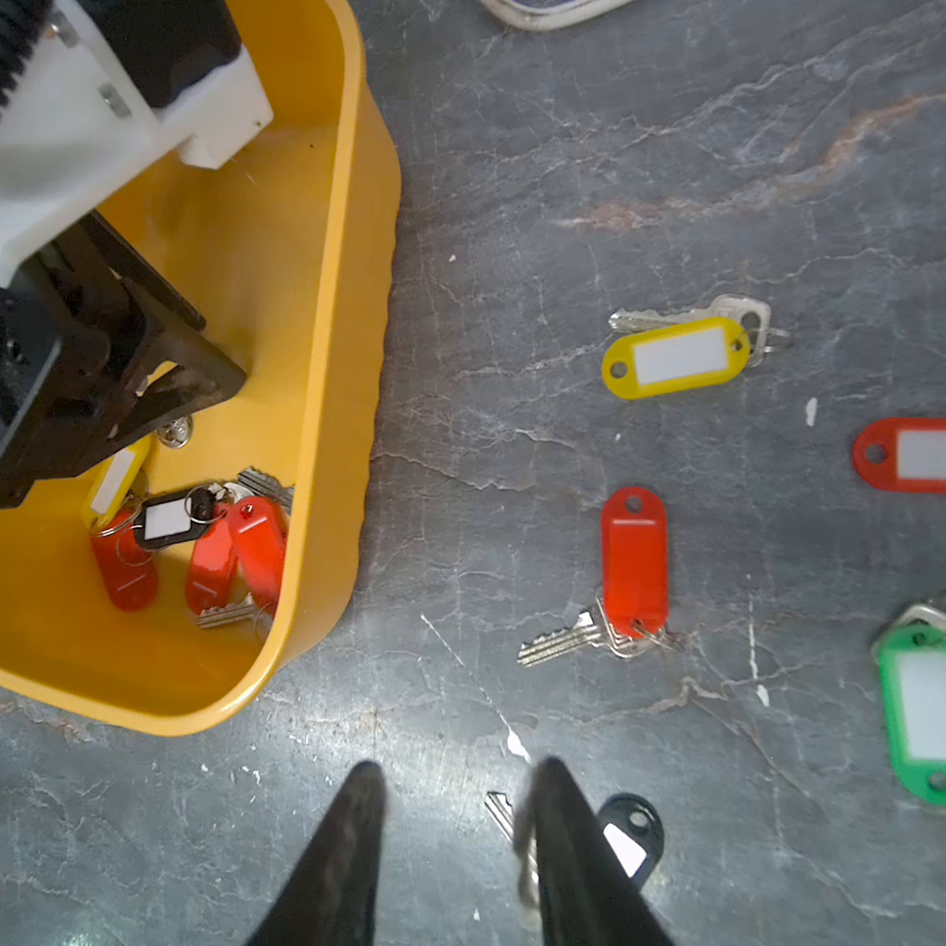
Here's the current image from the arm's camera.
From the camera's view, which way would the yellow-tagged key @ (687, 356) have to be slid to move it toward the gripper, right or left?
Left.
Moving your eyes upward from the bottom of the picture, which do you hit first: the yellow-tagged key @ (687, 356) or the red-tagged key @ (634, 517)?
The red-tagged key.
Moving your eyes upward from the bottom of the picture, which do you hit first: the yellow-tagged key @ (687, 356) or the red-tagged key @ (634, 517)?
The red-tagged key.
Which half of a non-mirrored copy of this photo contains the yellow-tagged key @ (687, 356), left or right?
Right.
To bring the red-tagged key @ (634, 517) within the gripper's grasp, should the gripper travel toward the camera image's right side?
Yes.
